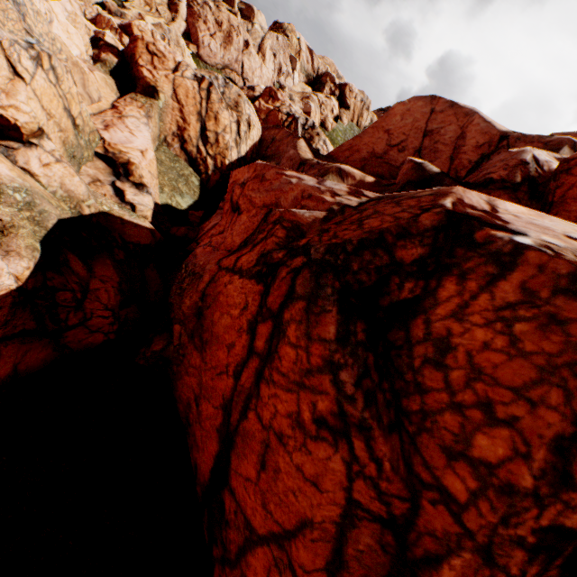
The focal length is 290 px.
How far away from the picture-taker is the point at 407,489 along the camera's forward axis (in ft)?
16.7

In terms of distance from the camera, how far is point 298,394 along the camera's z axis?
638 centimetres

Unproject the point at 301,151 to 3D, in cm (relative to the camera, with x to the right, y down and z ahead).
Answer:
(113, -1188, 2494)

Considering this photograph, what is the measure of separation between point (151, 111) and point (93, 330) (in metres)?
18.0

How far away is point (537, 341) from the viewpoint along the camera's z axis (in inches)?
195

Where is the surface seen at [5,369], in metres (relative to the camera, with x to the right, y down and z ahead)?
(-8.68, 2.48, 8.86)

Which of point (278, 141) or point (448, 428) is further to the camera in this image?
point (278, 141)

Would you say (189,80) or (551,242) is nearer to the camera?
(551,242)

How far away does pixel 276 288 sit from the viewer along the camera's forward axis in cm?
762

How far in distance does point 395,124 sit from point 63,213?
30169mm

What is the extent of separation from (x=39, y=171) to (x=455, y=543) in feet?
55.4

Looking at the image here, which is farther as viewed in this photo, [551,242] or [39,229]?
[39,229]

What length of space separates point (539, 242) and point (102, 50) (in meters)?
30.2

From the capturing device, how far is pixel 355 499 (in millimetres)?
5652

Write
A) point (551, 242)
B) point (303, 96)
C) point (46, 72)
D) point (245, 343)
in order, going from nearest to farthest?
point (551, 242), point (245, 343), point (46, 72), point (303, 96)

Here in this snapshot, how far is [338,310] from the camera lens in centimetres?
648

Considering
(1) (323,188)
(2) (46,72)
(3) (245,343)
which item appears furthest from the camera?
(2) (46,72)

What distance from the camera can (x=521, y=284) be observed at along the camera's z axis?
214 inches

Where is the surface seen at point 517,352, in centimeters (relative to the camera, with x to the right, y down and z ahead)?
(403, 112, 507)

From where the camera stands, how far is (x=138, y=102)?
21.0m

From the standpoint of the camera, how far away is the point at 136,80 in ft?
72.1

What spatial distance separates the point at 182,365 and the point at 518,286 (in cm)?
1034

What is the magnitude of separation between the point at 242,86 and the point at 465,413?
142 feet
